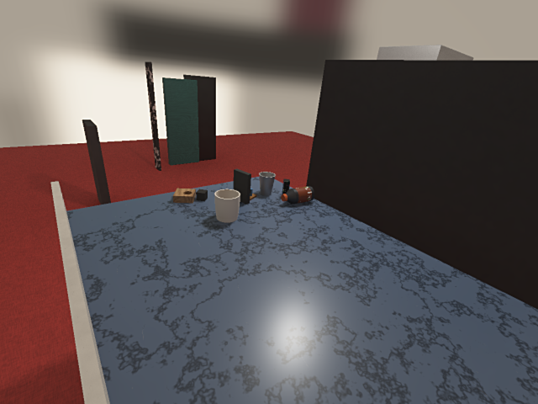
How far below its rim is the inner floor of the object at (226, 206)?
9.2cm

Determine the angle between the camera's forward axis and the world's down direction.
65°

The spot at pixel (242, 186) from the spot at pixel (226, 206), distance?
18.6cm

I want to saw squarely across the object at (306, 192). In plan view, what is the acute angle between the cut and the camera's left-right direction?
57°

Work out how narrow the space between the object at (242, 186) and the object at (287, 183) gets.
16.4cm

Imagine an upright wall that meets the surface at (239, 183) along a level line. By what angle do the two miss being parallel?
0°

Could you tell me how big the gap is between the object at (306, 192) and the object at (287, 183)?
2.1cm

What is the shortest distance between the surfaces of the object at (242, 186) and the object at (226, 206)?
9.2cm

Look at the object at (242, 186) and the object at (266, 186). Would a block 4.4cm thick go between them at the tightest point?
Yes

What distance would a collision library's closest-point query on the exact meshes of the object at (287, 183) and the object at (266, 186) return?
3.9cm

